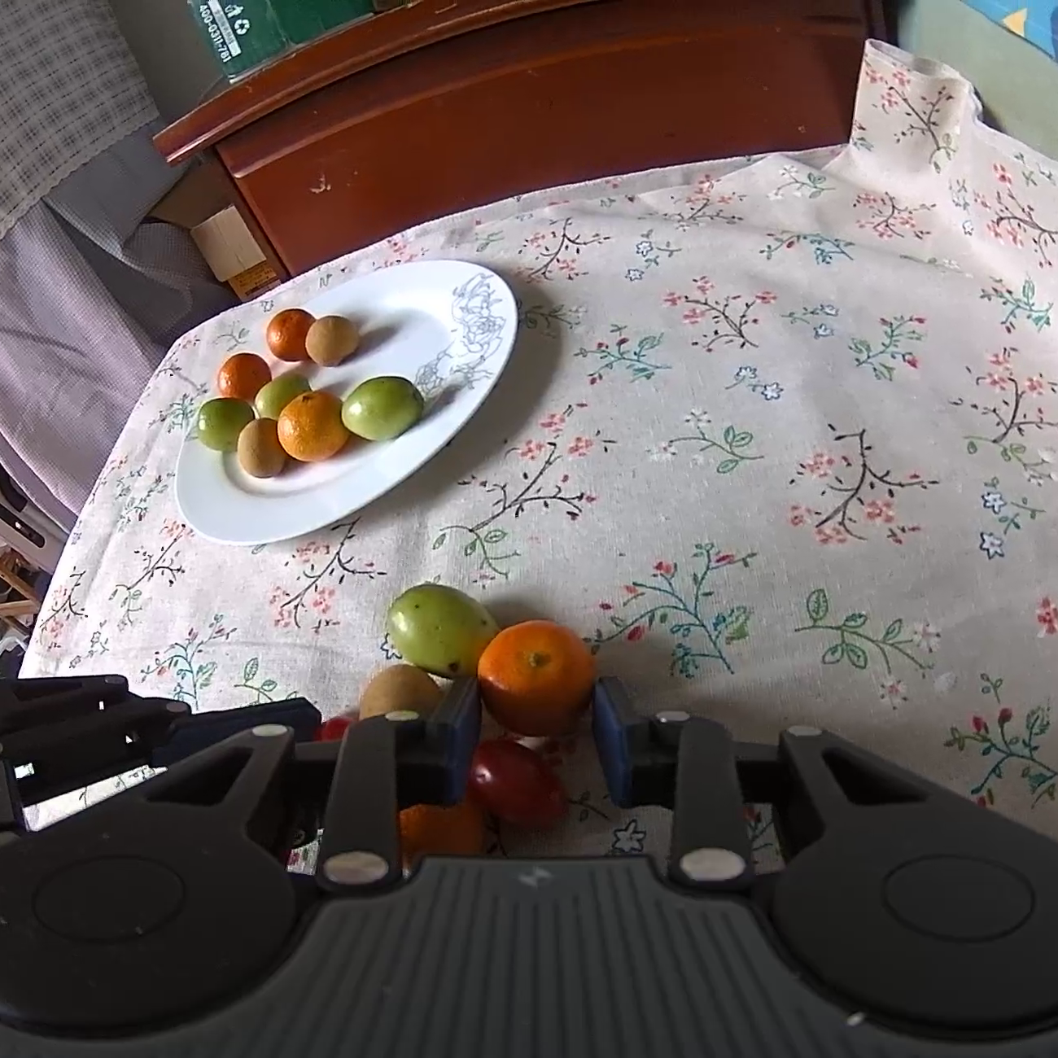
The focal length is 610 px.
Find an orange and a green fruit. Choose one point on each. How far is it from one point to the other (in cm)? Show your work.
Orange: at (539, 670), depth ≈ 14.1 cm
Green fruit: at (385, 405), depth ≈ 24.7 cm
Offset across the image ≈ 11.0 cm
Depth offset = 24.7 - 14.1 = 10.6 cm
Distance = sqrt(offset across the image^2 + depth offset^2) = sqrt(11.0^2 + 10.6^2) = 15.3 cm
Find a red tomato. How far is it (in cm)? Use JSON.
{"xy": [511, 780], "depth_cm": 15.2}
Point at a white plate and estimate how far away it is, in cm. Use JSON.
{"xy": [439, 325], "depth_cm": 31.0}
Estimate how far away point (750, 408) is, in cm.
22.4
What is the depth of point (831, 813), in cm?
6.3
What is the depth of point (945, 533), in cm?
16.8
